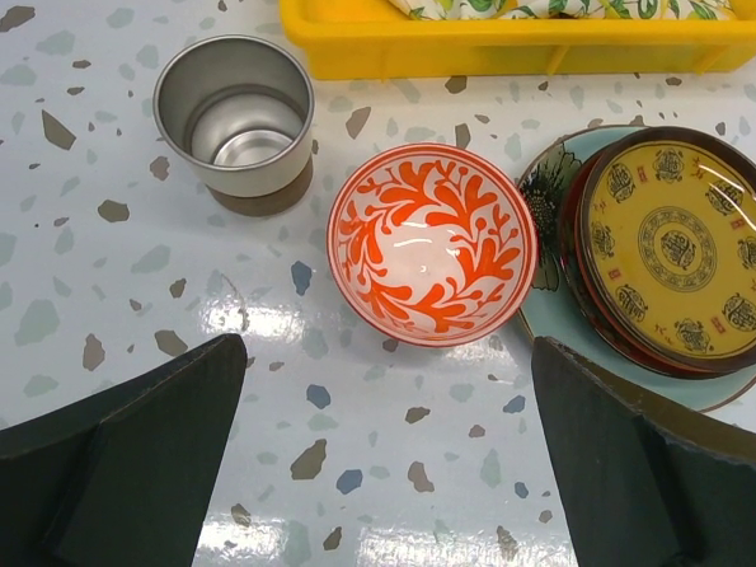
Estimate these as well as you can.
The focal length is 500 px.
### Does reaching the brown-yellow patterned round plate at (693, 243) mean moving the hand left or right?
The answer is right.

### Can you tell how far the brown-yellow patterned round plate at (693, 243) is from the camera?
The depth is 0.305 meters.

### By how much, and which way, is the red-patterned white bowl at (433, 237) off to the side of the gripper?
Approximately 0.021 meters to the right.

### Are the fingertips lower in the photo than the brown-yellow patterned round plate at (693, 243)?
Yes.

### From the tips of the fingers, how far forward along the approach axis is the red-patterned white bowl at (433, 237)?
Approx. 0.141 meters.

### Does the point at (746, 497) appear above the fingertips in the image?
No.

